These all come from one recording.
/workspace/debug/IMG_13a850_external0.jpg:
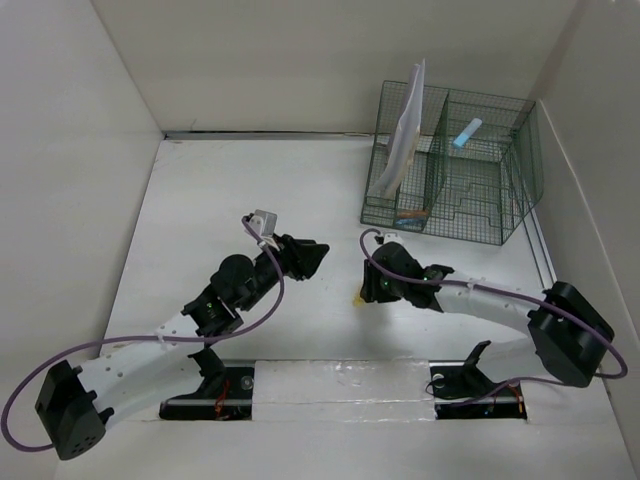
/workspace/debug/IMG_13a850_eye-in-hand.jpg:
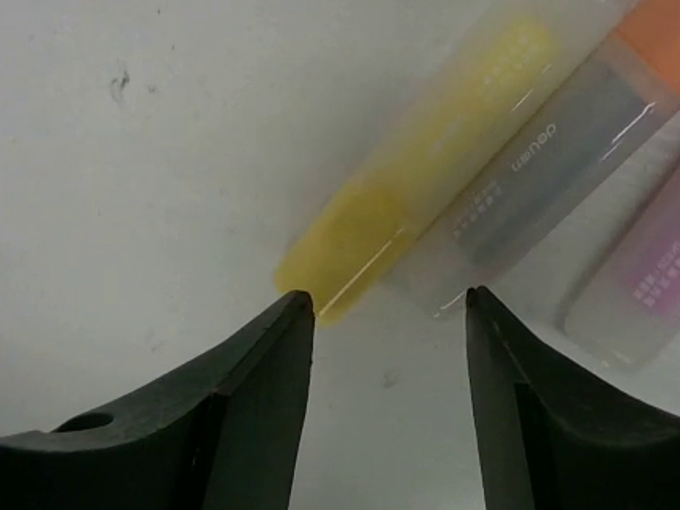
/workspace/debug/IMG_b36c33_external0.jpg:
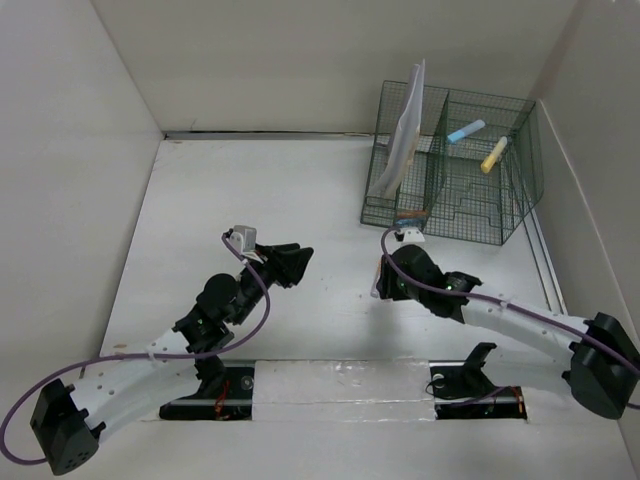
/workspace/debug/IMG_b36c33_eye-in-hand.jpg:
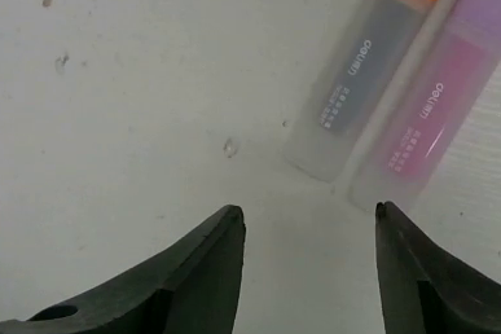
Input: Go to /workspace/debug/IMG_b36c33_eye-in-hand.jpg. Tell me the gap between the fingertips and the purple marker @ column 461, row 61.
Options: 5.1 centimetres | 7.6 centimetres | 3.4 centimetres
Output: 7.6 centimetres
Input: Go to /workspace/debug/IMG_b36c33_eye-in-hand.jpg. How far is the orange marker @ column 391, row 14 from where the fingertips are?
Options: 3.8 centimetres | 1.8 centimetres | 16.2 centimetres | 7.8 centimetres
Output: 7.8 centimetres
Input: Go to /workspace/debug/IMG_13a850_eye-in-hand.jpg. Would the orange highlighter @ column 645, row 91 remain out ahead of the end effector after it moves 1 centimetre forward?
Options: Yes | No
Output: Yes
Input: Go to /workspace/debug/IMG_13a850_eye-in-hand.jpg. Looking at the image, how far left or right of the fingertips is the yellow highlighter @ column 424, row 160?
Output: 0.9 centimetres right
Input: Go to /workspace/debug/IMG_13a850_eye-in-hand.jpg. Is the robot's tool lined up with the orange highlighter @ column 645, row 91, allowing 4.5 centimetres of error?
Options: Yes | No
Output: No
